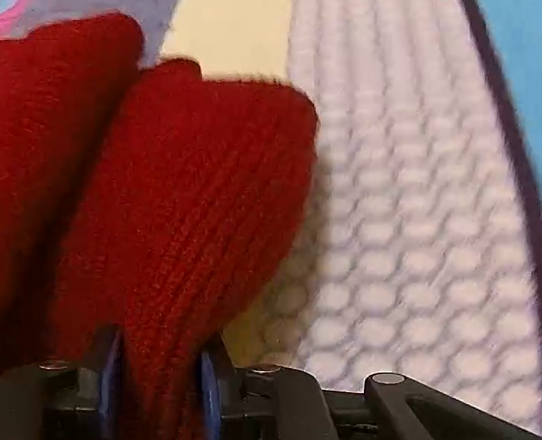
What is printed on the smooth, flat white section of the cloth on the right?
It isn't smooth; it has a bumpy, quilted texture.
Camera distance of the surface at (454,330)? Answer in inches. Answer in a sentence.
The camera is 7.7 in from the surface at (454,330).
How far is the spot located at (390,172) from me, looking through this camera? Answer in inches. Tell me briefly.
9.8 in, roughly.
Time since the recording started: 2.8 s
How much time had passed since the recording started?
2.8 s
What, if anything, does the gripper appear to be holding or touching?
A piece of red knitted fabric
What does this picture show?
A close-up of red ribbed, knitted fabric at a black gripper, above a quilted cloth with white, yellow, dark and blue areas.
What distance separates the spot located at (390,172) from the surface at (454,330)? Answer in inches. Tell me briefly.
~3.2 in
Estimate the camera's range to the surface at (420,63). Answer in inches. Answer in a sentence.
The depth is 11.2 in.
